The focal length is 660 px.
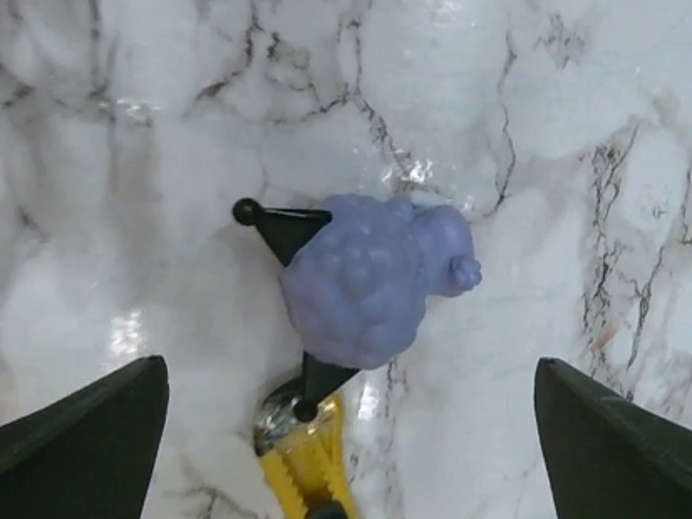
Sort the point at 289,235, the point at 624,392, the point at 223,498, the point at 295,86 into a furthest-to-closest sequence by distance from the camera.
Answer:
the point at 624,392 → the point at 223,498 → the point at 295,86 → the point at 289,235

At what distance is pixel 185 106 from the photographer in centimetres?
19.0

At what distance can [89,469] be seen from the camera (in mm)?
110

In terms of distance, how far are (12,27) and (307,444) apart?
0.486 feet

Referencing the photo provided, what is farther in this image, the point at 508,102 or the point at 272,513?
the point at 272,513

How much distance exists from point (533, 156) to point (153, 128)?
0.118 meters

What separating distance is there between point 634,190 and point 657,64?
0.136ft

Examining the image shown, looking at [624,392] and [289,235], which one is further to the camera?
[624,392]

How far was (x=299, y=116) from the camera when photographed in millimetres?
197

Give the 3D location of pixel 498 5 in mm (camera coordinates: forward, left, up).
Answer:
(198, -46, 76)

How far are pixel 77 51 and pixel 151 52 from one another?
19 millimetres

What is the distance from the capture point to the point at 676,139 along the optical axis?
22.2 cm

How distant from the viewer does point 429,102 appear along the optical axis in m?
0.203

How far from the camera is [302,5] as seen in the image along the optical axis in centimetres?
18.8

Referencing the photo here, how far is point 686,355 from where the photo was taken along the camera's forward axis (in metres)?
0.248

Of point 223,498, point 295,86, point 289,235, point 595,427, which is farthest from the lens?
point 223,498

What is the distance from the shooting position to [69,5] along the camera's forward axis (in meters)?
0.178

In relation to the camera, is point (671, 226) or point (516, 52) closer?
point (516, 52)

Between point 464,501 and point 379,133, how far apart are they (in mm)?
144

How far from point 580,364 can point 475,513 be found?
0.071 metres

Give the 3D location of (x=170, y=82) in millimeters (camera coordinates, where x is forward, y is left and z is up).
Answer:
(188, 49, 49)

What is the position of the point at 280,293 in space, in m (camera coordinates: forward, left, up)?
(0.210, 0.021, -0.011)

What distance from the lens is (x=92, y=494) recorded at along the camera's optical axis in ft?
0.364
